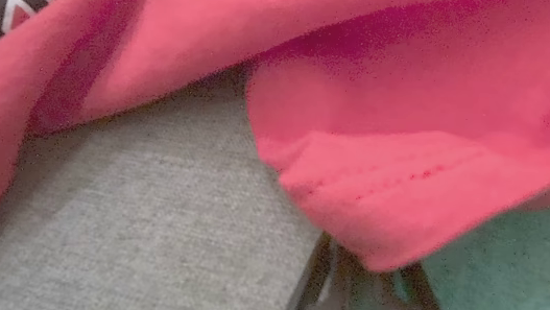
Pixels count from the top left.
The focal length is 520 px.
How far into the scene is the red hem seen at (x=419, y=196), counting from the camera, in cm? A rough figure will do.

8

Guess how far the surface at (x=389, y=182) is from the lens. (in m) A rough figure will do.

0.09

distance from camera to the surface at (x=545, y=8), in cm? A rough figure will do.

10

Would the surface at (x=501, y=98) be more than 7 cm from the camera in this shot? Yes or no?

yes

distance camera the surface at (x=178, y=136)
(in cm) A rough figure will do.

14

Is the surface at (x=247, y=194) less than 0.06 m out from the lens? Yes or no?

no

